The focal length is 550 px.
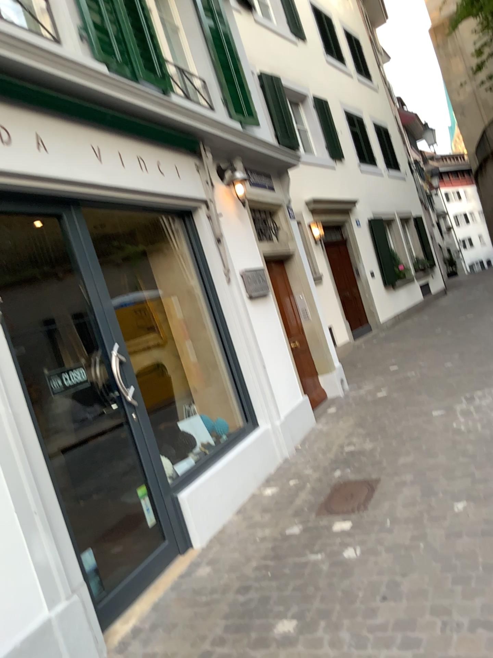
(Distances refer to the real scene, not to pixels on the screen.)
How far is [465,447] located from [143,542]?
2281 mm

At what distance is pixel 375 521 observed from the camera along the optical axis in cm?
318

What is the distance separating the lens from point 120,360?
11.5 feet

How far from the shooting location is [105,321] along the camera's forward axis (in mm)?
3479

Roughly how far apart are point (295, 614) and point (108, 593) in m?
1.06

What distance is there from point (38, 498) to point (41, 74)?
7.41 ft

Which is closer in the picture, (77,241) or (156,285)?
(77,241)

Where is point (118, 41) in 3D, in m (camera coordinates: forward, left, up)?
(4.24, 1.00, 2.21)

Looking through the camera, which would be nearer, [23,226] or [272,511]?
[272,511]

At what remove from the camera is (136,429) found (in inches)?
138

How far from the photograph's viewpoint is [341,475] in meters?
4.06

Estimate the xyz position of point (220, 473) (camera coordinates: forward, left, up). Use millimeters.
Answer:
(4039, 196, -1076)

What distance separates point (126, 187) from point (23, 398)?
1.77 meters

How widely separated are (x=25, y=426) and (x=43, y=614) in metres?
0.82

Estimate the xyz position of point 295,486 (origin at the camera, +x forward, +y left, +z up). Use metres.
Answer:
(4.14, -0.36, -1.20)

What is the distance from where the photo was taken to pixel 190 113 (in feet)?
14.9

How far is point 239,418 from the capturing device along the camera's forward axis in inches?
192

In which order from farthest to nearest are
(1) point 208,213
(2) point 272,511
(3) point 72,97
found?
(1) point 208,213 → (2) point 272,511 → (3) point 72,97

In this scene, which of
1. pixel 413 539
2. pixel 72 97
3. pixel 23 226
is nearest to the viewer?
pixel 413 539

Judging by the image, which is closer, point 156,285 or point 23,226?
point 23,226

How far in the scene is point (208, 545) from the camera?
3533 millimetres

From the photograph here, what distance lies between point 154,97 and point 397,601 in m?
3.63

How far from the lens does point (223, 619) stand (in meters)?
2.63
